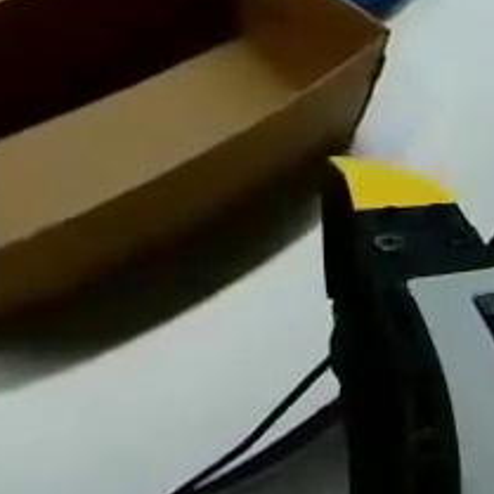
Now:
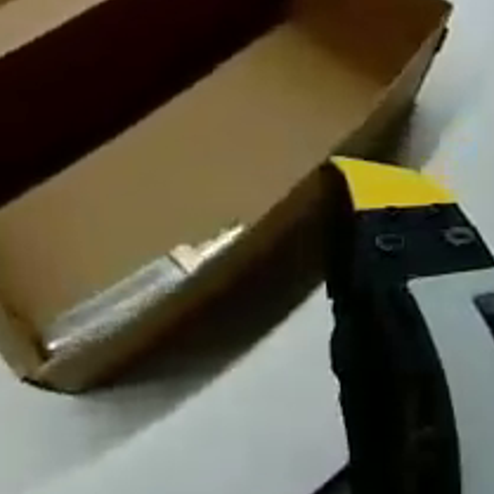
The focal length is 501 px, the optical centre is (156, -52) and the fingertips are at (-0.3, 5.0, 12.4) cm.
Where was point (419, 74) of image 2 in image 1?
[357, 96]
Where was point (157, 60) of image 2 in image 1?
[98, 53]
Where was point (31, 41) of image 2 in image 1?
out of view
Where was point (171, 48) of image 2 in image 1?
[113, 44]
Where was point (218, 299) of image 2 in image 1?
[116, 271]
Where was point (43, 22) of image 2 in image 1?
out of view
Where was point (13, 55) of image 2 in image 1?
out of view
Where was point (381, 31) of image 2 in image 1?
[313, 49]
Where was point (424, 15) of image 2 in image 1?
[354, 36]
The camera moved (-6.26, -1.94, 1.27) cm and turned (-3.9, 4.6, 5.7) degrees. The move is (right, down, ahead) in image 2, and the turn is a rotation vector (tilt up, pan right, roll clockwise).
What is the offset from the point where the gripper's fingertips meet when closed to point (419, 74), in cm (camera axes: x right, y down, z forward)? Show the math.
In image 1: (357, 96)
Lens distortion: too large to triangulate
Estimated depth ≈ 26.2 cm
Right of the camera ≈ 15.7 cm
Down from the camera ≈ 7.5 cm
Offset = (right, down, depth) - fingertips = (15.7, 7.5, 26.2) - (-0.3, 5.0, 12.4) = (16.0, 2.5, 13.8) cm
Between the fingers? no
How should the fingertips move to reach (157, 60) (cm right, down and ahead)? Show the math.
In image 1: (98, 53)
Lens distortion: small
Corrected for the turn = (98, 53) rotated by (3.9, -4.6, -5.7) degrees = (67, 26)
Disparity in x = 67 - 157 = -90 px
Pixels from centre = 67 - 156 = -89 px
Depth = (focal length · move right - pixels from centre · move ahead) / disparity = (501 · (-6.26) - (-89) · 1.27) / (-90) = (-3136.26 - (-113.03)) / (-90) = -3023.23 / (-90) = 33.6 cm
Right of the camera ≈ 0.0 cm
Down from the camera ≈ 7.7 cm
Offset = (right, down, depth) - fingertips = (0.0, 7.7, 33.6) - (-0.3, 5.0, 12.4) = (0.3, 2.7, 21.2) cm
Between the fingers? no
